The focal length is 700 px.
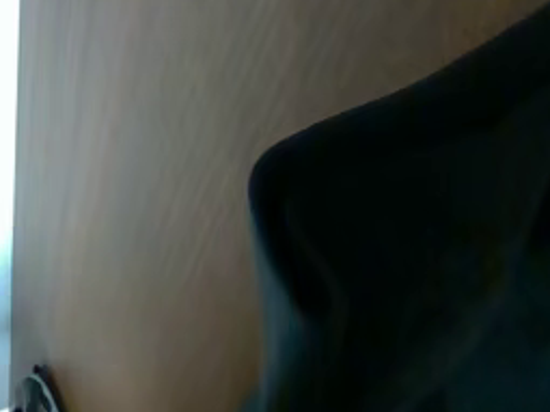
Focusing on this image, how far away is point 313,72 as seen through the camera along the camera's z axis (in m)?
0.20

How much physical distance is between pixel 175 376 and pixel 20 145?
27.4 cm

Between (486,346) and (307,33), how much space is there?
96 mm

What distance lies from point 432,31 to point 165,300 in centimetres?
23.8

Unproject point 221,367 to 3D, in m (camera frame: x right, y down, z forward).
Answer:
(-0.024, 0.072, 0.313)

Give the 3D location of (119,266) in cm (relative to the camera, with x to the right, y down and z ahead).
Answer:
(-9.0, 3.5, 41.0)

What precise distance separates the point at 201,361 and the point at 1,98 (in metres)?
0.31

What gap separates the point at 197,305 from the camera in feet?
1.05

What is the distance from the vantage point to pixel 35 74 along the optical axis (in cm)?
45.9

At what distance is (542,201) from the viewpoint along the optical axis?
0.13m

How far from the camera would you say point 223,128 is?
252mm

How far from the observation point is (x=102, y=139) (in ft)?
1.24

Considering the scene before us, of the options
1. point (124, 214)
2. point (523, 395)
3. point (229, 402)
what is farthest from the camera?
point (124, 214)

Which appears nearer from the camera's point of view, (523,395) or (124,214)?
(523,395)

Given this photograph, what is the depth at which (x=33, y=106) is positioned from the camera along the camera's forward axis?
0.49 meters

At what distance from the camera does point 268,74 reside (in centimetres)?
21.7

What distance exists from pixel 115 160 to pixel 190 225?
3.36 inches

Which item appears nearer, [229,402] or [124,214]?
[229,402]

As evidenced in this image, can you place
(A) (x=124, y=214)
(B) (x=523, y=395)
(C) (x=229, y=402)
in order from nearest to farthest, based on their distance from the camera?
1. (B) (x=523, y=395)
2. (C) (x=229, y=402)
3. (A) (x=124, y=214)

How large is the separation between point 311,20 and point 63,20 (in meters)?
0.23

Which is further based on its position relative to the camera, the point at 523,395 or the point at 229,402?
the point at 229,402

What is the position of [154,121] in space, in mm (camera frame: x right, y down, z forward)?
(-53, -37, 307)

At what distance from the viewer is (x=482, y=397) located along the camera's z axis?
0.17m
